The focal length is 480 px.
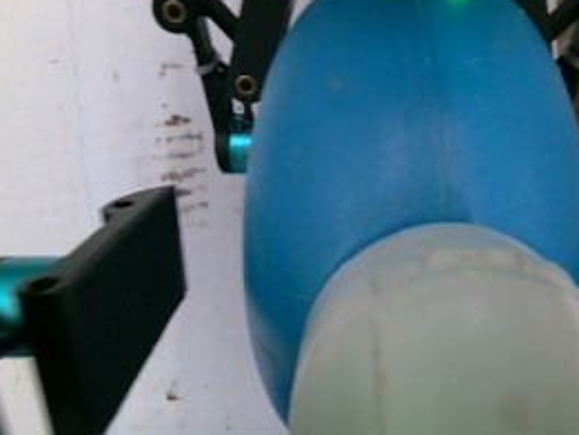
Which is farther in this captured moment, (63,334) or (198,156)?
(198,156)

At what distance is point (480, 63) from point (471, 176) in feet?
0.07

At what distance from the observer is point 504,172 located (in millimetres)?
70

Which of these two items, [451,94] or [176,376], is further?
[176,376]

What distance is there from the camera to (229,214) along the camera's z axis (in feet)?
1.02

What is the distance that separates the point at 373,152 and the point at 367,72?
0.01 metres

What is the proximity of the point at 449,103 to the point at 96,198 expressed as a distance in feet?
0.94

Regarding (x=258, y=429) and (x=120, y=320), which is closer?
(x=120, y=320)

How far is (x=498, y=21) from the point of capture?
77 mm

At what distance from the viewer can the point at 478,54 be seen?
0.07 meters

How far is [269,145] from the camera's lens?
0.268ft

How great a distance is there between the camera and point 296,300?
0.248 feet

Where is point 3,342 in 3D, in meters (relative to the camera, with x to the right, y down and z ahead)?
(-0.042, 0.018, 0.076)

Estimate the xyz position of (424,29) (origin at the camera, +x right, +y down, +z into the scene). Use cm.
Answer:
(2.2, -3.1, 7.6)

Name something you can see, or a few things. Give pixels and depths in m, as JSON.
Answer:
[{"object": "blue shoulder", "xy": [404, 134], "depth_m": 0.071}, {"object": "cap", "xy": [469, 367], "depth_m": 0.050}]

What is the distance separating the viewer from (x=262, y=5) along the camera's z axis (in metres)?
0.13

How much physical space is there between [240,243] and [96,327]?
0.765ft

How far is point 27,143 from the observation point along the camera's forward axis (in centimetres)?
32.0
